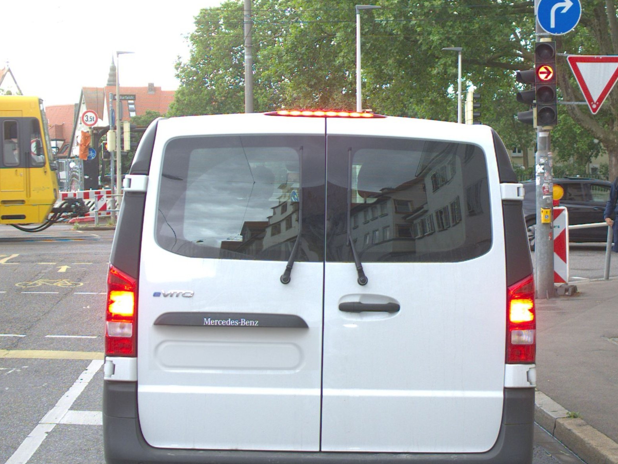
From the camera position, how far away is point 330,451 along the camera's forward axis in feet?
17.8

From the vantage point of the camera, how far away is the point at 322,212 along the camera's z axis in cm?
549

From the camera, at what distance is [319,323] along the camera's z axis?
17.9ft

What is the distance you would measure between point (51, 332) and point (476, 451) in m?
8.85

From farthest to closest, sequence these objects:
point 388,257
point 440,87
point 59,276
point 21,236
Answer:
point 440,87
point 21,236
point 59,276
point 388,257

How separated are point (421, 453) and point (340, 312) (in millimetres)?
655

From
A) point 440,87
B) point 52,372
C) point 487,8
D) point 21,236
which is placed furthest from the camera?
point 440,87

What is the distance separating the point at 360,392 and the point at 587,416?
390 cm

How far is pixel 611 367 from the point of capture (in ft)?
37.0

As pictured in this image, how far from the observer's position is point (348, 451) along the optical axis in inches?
217

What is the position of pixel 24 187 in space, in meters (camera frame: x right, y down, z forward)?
(-6.67, -1.03, 31.70)

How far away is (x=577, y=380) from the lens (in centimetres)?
1046

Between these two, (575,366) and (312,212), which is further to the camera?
(575,366)

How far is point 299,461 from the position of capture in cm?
548

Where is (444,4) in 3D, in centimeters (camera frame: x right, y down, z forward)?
(414, -685, 4117)

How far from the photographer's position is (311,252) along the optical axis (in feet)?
17.9

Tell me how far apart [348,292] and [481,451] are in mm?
833

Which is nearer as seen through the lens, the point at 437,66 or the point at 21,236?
the point at 21,236

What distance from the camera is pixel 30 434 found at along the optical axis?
856 cm

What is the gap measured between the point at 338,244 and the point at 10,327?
30.8 feet

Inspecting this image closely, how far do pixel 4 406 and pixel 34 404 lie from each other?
0.24 metres

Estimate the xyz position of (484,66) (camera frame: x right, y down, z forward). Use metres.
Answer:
(6.32, -5.93, 48.79)
